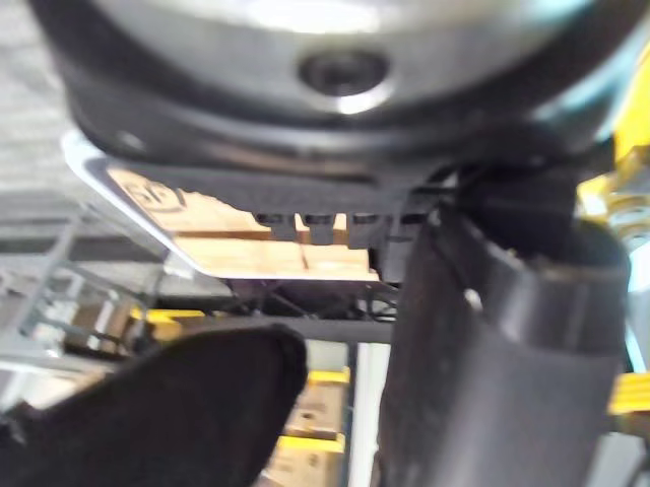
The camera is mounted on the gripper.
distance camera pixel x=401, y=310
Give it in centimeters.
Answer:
Approximately 7.0 cm.
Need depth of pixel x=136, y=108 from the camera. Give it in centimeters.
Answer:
Approximately 4.4 cm.
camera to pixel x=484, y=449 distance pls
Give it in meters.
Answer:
Approximately 0.050 m.
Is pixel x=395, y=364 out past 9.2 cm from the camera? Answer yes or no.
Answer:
No.
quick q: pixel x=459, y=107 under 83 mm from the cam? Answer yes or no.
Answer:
Yes.
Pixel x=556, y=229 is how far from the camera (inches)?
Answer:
Approximately 1.8 in.
